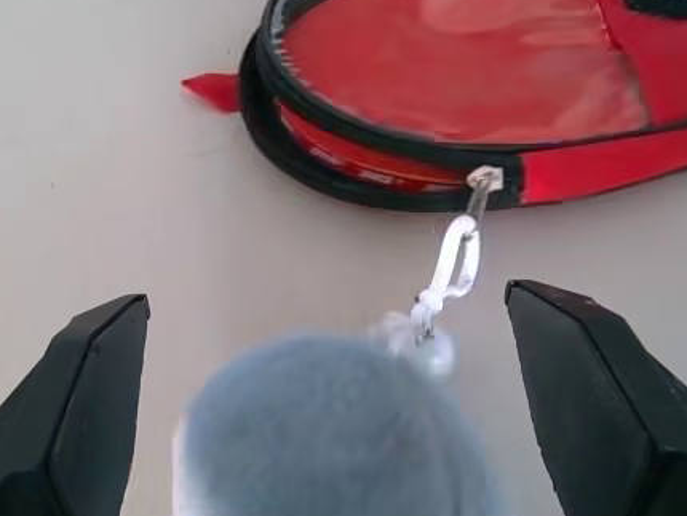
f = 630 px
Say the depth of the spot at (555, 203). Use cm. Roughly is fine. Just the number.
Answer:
26
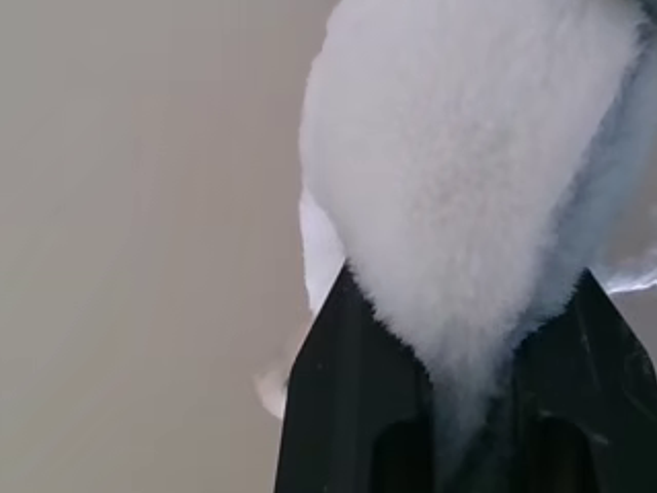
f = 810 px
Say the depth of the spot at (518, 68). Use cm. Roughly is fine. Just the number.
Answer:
10
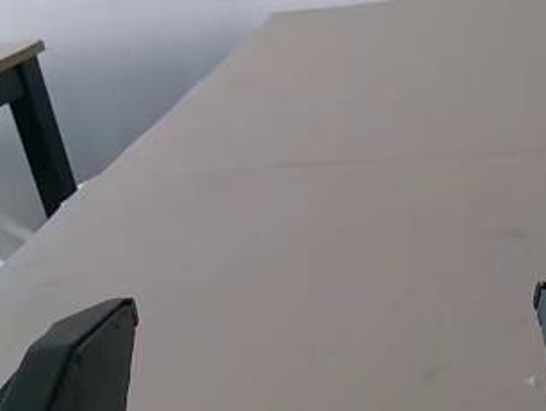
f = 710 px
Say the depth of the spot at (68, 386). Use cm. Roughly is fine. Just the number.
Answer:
9
